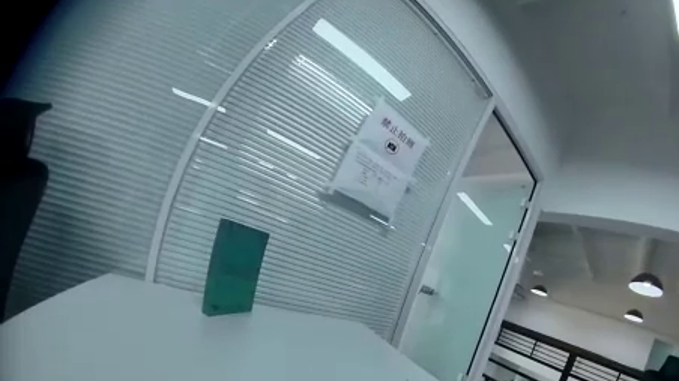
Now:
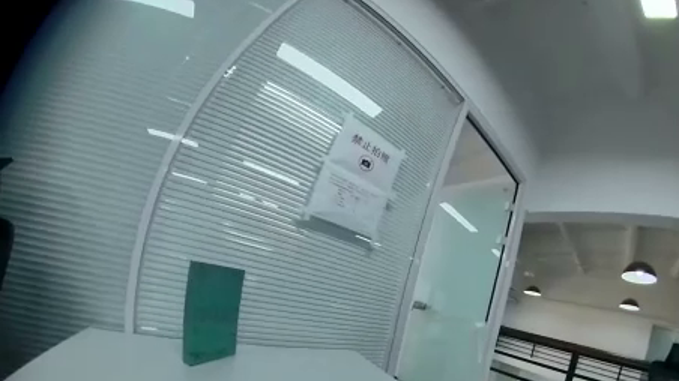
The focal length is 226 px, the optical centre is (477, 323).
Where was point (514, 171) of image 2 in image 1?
[533, 170]
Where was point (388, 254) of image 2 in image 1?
[403, 235]
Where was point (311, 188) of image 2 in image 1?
[338, 164]
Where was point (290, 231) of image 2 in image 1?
[314, 203]
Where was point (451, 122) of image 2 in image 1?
[477, 115]
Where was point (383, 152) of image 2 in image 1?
[409, 137]
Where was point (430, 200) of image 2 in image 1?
[448, 189]
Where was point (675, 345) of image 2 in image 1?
[670, 357]
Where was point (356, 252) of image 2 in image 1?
[373, 230]
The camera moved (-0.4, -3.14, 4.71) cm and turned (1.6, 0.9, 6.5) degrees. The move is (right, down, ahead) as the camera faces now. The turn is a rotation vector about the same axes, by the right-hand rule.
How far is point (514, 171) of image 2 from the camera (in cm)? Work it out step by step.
Match in image 1: (533, 170)
Lens distortion: too large to triangulate
Depth by eye ≈ 178.4 cm
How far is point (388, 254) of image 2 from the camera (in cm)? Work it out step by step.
Match in image 1: (403, 235)
Lens distortion: small
With the camera's turn undone = (403, 235) rotated by (-1.6, -0.9, -6.5) degrees = (391, 251)
Shift in x = 391 - 388 = 3 px, too small to triangulate
Depth by eye ≈ 103.1 cm
